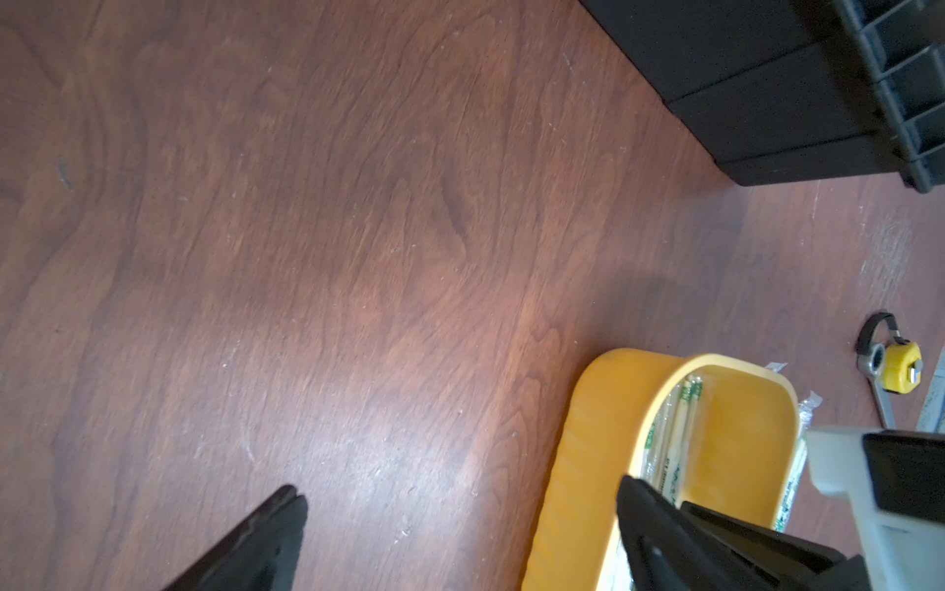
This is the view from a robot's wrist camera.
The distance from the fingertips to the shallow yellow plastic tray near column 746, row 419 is 28cm.
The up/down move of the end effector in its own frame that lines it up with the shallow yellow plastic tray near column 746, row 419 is 11cm down.
